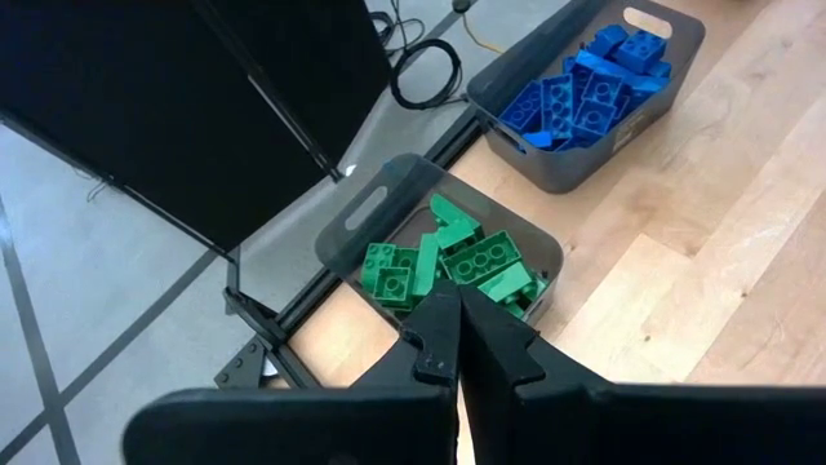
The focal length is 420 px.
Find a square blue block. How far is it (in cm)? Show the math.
Location: (612, 34)
Endpoints: (594, 52), (621, 26)
Size in pixels = √((621 − 594)² + (52 − 26)²) = 37 px
Actual size ≈ 3.9 cm
Depth = focal length × actual size ÷ size in pixels = 420 × 3.9 ÷ 37 = 44.3 cm
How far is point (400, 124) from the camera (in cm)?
171.1
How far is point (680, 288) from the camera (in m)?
0.358
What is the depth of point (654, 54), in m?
0.415
